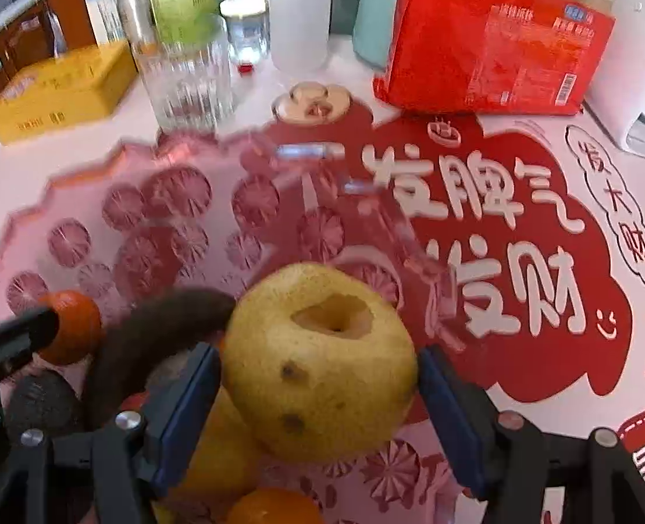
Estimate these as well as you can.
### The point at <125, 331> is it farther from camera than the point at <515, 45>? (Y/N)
N.

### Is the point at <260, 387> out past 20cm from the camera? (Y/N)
N.

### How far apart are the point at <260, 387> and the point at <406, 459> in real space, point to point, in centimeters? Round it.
That's roughly 12cm.

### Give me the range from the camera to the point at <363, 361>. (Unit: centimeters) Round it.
Depth: 10cm.

